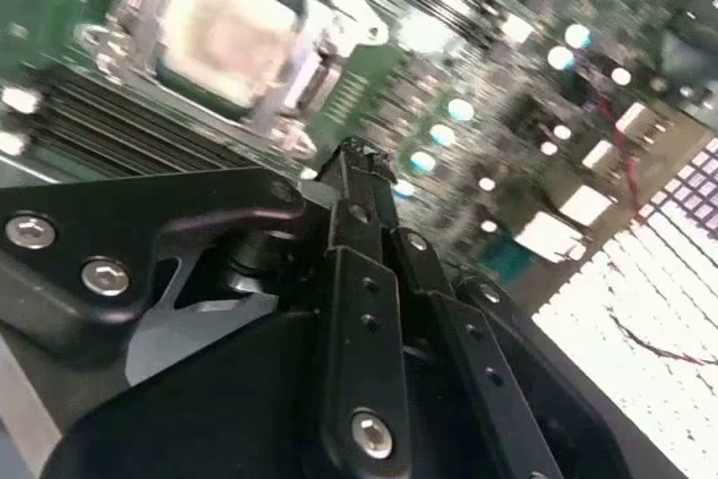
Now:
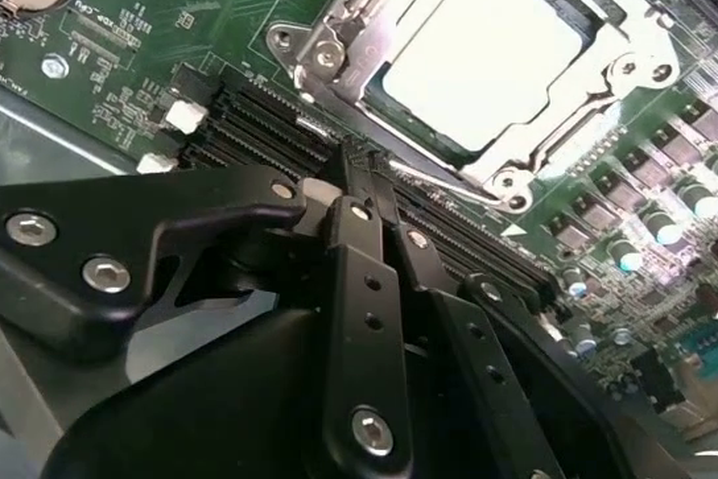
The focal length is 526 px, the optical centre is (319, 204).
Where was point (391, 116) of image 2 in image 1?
[181, 88]
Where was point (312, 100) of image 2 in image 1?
[121, 82]
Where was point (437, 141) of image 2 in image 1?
[221, 104]
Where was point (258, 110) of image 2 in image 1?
[82, 93]
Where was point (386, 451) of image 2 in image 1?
on the gripper
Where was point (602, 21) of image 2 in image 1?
out of view
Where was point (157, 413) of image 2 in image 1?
on the gripper
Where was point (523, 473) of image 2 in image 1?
on the gripper
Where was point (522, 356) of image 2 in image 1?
on the gripper
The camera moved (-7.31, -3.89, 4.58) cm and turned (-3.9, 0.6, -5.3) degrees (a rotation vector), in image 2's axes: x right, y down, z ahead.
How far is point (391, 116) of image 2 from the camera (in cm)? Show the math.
Match in image 1: (181, 88)
Lens distortion: small
Corrected for the turn = (181, 88) rotated by (3.9, -0.6, 5.3) degrees = (186, 37)
Shift in x = 186 - 391 = -205 px
Pixels from centre = 186 - 319 = -133 px
Depth = (focal length × move right - pixels from centre × move ahead) / shift = (526 × (-7.31) - (-133) × 4.58) / (-205) = (-3845.06 - (-609.14)) / (-205) = -3235.92 / (-205) = 15.8 cm
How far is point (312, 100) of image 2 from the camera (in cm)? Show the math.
Match in image 1: (121, 82)
Lens distortion: small
Corrected for the turn = (121, 82) rotated by (3.9, -0.6, 5.3) degrees = (125, 24)
Shift in x = 125 - 312 = -187 px
Pixels from centre = 125 - 319 = -194 px
Depth = (focal length × move right - pixels from centre × move ahead) / shift = (526 × (-7.31) - (-194) × 4.58) / (-187) = (-3845.06 - (-888.52)) / (-187) = -2956.54 / (-187) = 15.8 cm
